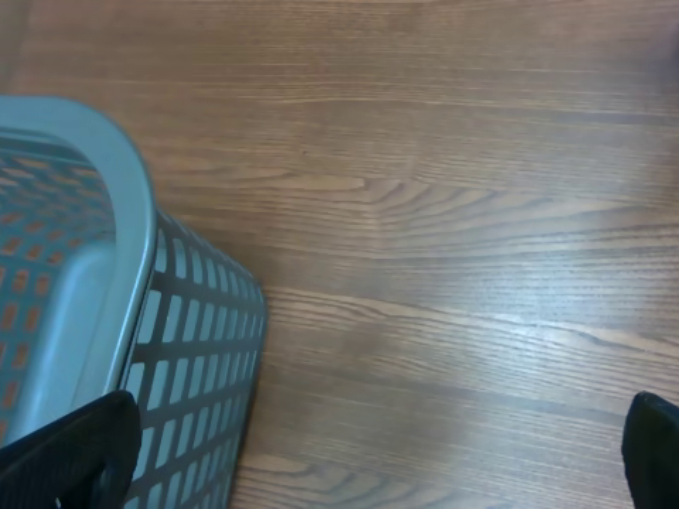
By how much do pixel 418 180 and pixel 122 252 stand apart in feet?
1.070

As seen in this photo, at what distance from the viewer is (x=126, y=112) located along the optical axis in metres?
0.567

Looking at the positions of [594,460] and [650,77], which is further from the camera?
[650,77]

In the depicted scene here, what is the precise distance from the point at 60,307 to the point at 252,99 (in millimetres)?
307

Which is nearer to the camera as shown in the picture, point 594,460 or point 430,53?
point 594,460

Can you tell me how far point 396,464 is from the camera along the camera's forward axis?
42.1 centimetres

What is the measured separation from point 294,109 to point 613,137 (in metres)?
0.332

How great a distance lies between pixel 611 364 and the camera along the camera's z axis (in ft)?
1.290

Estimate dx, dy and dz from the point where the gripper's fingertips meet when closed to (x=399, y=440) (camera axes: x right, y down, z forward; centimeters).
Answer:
(5.0, 14.0, 32.9)

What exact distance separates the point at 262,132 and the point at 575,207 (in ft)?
1.108

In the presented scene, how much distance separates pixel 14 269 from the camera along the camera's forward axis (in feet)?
1.513

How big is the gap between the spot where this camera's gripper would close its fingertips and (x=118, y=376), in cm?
14.1

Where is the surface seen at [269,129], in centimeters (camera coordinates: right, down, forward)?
(-7.6, -13.9, 51.7)

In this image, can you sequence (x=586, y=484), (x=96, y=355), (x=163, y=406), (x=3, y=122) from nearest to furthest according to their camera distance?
(x=96, y=355) < (x=3, y=122) < (x=163, y=406) < (x=586, y=484)

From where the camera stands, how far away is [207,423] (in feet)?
1.144

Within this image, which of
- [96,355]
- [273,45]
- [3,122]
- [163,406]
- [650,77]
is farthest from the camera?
[273,45]

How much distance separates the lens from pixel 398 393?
0.432m

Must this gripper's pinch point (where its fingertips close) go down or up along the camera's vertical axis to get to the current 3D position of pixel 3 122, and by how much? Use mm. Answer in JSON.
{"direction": "up", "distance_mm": 97}

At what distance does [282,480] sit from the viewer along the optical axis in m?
0.443

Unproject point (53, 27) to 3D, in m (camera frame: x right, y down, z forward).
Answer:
(-0.367, -0.292, 0.618)

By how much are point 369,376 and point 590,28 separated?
422 mm

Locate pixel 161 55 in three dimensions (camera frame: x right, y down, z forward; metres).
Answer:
(-0.213, -0.240, 0.571)

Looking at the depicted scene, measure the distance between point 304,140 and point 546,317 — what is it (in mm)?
307

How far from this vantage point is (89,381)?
195 millimetres

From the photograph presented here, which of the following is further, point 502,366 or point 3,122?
point 502,366

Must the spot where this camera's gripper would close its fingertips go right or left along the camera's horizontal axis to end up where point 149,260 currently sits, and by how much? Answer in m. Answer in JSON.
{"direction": "left", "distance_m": 0.086}

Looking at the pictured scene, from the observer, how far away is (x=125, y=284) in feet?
0.647
